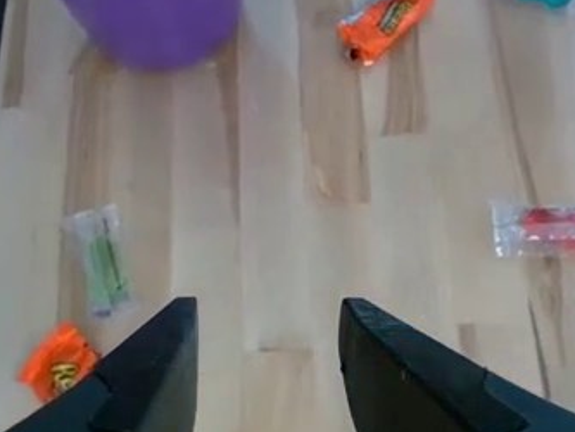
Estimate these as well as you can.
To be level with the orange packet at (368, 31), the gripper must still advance 32.0 cm.
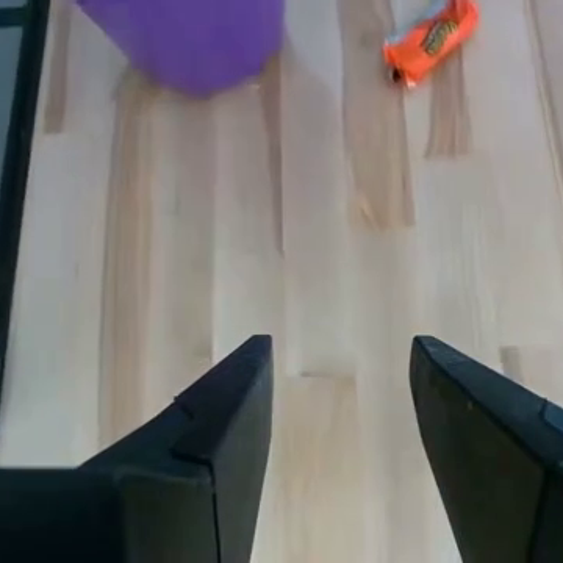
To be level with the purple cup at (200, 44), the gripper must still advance 23.6 cm.
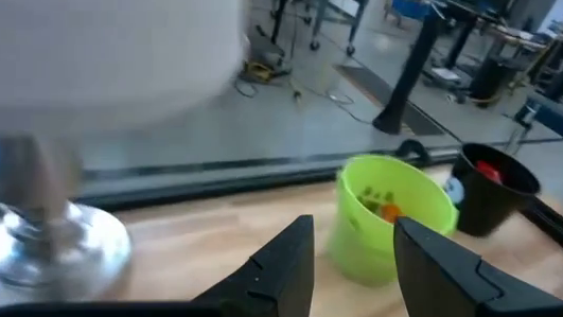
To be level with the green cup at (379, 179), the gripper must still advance 36.2 cm.
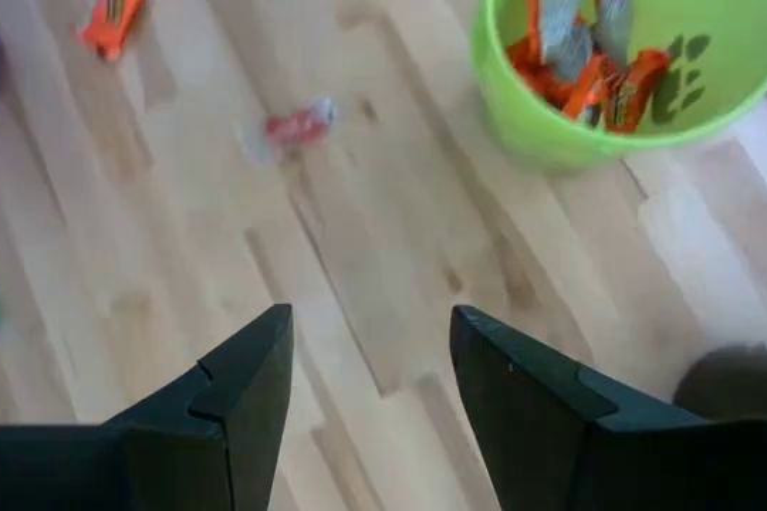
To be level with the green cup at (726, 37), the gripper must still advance 18.6 cm.
